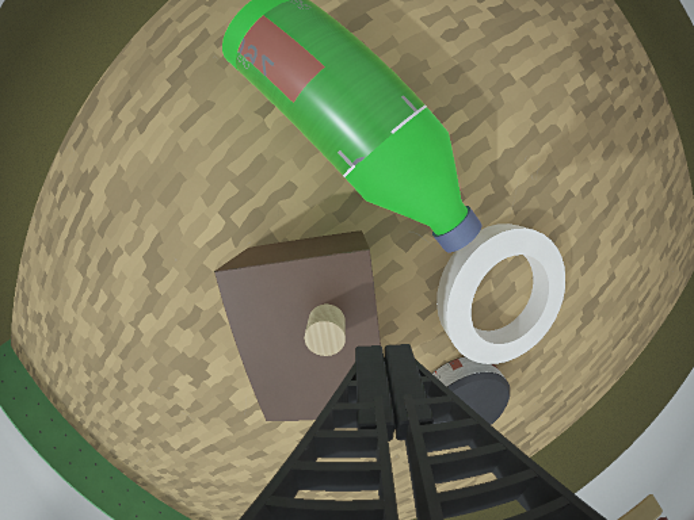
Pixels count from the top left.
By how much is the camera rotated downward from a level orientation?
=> 75 degrees
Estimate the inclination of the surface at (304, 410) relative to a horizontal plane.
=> 0 degrees
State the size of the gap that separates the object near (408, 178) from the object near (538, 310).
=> 18 mm
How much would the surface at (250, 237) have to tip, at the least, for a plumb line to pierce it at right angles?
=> 0 degrees
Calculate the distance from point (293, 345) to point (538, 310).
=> 201 mm
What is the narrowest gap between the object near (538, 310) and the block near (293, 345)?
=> 53 mm
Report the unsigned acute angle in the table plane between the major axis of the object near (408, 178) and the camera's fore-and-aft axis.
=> 39 degrees
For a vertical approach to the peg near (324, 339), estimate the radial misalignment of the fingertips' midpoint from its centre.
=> 28 mm
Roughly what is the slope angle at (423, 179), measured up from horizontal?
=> 29 degrees
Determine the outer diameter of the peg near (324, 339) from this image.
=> 20 mm
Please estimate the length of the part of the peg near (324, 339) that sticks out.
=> 20 mm
